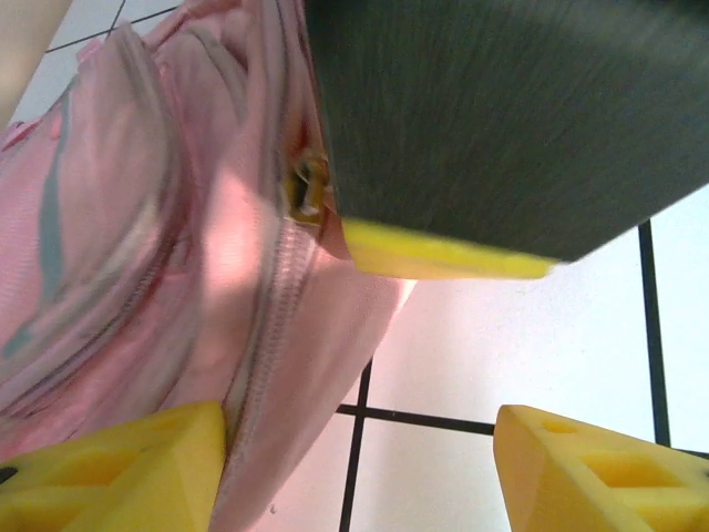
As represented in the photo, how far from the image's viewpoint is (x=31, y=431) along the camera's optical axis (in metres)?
0.131

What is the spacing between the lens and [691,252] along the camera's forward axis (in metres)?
0.148

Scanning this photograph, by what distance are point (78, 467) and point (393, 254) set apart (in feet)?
0.198

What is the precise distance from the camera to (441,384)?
165 mm

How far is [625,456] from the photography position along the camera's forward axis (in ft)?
0.234

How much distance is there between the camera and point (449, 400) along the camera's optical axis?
0.161 metres

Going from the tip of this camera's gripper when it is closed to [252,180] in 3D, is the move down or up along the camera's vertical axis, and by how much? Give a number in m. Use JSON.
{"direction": "up", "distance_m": 0.053}

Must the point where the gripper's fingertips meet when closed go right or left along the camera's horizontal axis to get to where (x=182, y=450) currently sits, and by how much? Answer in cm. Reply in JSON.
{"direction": "left", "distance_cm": 3.0}

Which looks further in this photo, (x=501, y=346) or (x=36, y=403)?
(x=501, y=346)

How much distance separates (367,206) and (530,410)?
0.187ft

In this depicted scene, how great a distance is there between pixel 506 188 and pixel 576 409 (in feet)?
0.396

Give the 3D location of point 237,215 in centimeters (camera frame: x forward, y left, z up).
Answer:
(9.3, 2.4, 1.1)

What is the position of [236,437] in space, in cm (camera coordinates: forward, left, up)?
(9.6, 2.5, -3.7)

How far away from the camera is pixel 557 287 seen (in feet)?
0.530

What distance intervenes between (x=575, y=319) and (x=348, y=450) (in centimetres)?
9.7

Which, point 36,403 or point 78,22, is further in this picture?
point 78,22

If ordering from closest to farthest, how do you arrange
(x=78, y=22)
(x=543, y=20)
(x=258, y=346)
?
(x=543, y=20) < (x=258, y=346) < (x=78, y=22)

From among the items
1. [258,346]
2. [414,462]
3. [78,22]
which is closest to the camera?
[258,346]

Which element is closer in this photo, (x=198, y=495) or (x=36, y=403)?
(x=198, y=495)

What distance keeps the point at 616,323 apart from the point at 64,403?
0.179 meters

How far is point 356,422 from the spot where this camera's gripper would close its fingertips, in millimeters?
83

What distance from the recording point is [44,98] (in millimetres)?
401

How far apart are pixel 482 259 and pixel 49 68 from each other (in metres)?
0.518

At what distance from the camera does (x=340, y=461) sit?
0.554 ft

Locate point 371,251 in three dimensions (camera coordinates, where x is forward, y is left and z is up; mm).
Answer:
(64, -3, 3)

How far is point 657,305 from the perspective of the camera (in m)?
0.146

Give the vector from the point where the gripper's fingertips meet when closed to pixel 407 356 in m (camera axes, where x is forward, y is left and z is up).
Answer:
(0.080, -0.020, -0.001)
